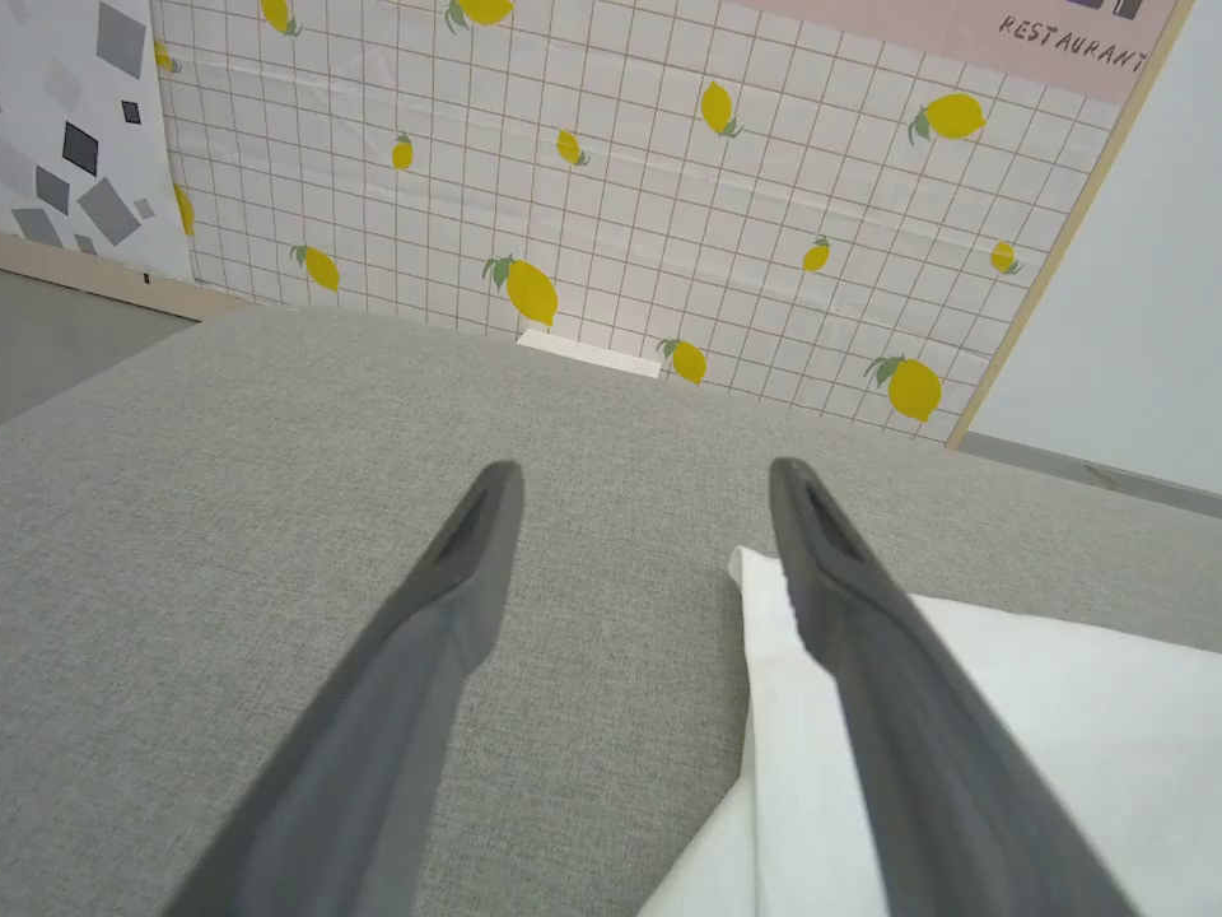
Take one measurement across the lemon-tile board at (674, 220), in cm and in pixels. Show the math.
Physical size ≈ 125.4 cm
Endpoints: (192, 220), (1066, 220)
Size in the image = 1066 - 192 = 874 px
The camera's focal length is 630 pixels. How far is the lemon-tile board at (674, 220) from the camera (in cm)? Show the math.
Depth = focal length * physical size / size in the image = 630 * 125.4 / 874 = 90.4 cm
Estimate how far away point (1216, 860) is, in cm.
20.4
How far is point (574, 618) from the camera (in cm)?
24.9
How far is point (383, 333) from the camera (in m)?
0.439
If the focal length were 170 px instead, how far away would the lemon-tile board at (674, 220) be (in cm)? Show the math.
Depth = focal length * physical size / size in the image = 170 * 125.4 / 874 = 24.4 cm
